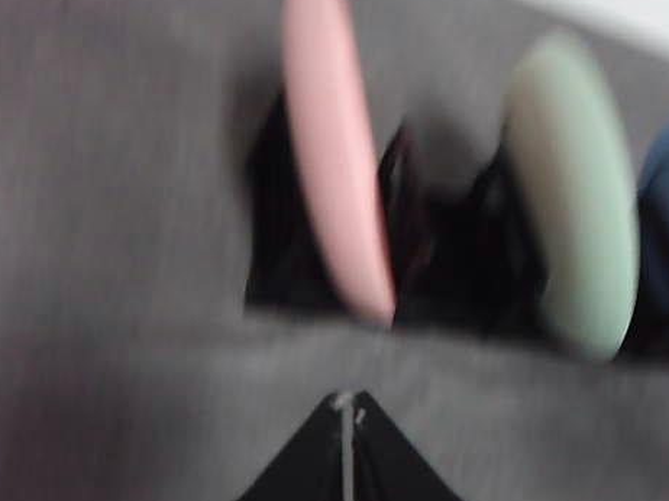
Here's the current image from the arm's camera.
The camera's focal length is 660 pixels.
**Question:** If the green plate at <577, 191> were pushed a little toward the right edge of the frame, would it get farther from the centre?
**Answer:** yes

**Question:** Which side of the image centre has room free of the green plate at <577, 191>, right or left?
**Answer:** left

